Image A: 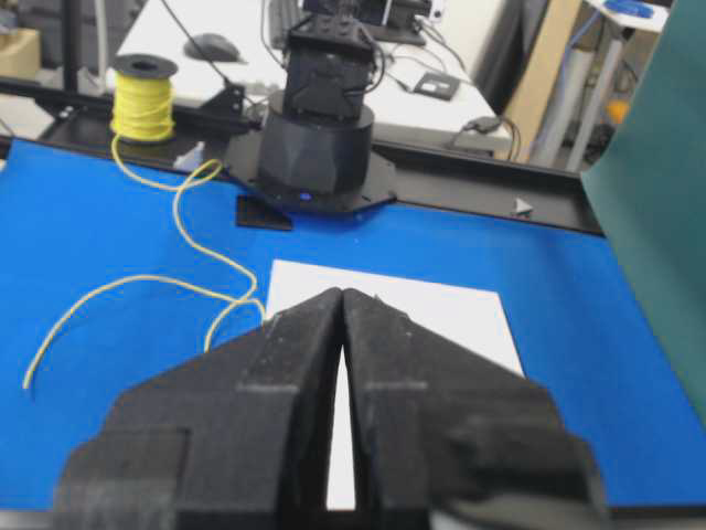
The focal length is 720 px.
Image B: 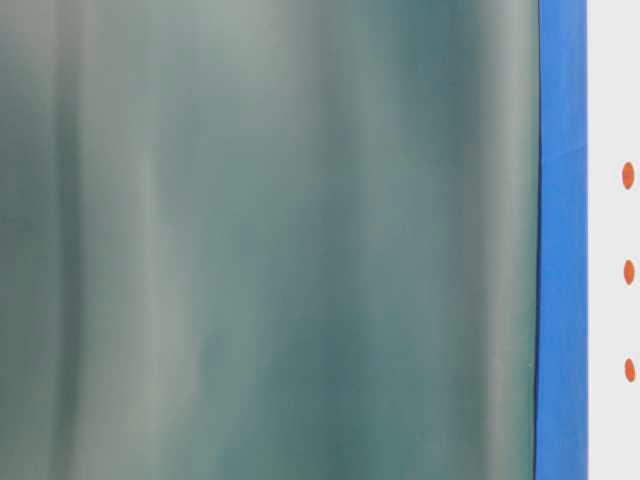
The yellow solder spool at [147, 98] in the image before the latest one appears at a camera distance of 83 centimetres.
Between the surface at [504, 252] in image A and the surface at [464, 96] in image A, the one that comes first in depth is the surface at [504, 252] in image A.
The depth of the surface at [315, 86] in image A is 70 centimetres.
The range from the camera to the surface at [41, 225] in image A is 67 centimetres.
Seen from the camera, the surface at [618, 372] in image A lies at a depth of 63 centimetres.
